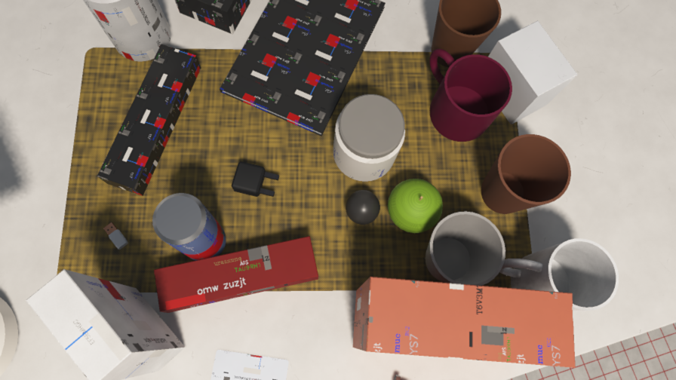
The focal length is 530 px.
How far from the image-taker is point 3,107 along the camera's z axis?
2.247ft

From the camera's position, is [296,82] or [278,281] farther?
[296,82]

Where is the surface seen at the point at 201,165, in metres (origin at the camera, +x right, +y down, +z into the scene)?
(-0.175, -0.032, 0.675)

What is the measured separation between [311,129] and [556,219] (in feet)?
1.11

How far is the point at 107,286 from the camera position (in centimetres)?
52.3

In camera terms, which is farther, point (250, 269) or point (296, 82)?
point (296, 82)

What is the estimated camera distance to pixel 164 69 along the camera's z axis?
2.198 feet

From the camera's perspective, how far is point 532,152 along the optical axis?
0.63 meters

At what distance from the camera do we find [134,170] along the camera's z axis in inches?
24.92

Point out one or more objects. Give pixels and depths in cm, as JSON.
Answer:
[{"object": "box", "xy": [105, 326], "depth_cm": 43.5}, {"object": "ball", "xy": [362, 207], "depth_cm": 62.7}, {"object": "cup", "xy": [465, 249], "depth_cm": 65.9}]

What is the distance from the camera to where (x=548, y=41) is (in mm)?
646

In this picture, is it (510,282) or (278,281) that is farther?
(510,282)

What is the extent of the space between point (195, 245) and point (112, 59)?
1.078 feet

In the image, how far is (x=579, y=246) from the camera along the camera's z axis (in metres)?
0.58

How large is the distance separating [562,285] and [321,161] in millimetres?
339

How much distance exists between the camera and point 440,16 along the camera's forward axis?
0.64 metres

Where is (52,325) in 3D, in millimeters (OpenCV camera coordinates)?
(-236, 112, 434)

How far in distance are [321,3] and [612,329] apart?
571 millimetres
